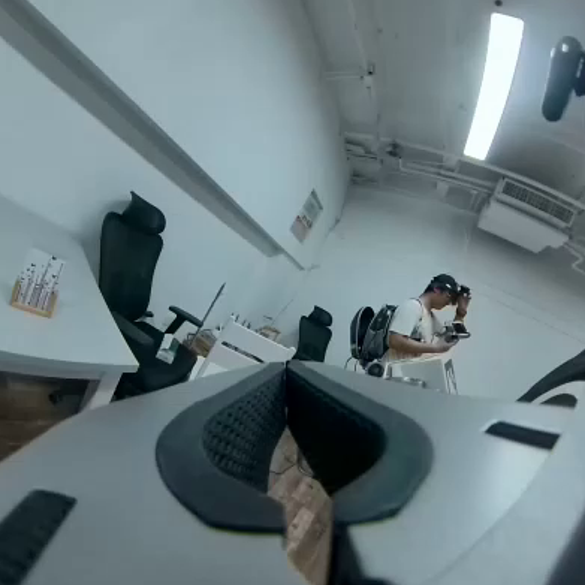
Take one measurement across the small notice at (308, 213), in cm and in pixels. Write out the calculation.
Actual span ≈ 52.3 cm
Edge pixels: (295, 237), (318, 198)
Span in the image = sqrt((318 - 295)^2 + (237 - 198)^2) = 45 px
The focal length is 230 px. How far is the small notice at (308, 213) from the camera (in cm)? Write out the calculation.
Distance = focal length * actual span / span in the image = 230 * 52.3 / 45 = 267.3 cm
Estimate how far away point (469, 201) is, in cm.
230.2
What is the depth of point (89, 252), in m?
1.044
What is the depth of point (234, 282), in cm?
214.1
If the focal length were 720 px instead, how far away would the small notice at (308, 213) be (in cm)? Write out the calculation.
Distance = focal length * actual span / span in the image = 720 * 52.3 / 45 = 836.8 cm
